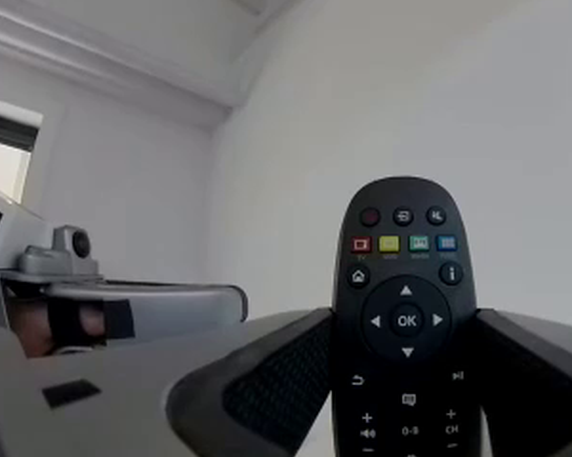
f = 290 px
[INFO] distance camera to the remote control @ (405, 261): 9.3 cm
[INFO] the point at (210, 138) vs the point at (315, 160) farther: the point at (210, 138)
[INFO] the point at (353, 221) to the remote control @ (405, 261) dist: 2.4 cm
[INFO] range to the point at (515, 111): 45.4 cm
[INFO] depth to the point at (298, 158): 111.7 cm
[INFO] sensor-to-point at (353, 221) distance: 10.6 cm
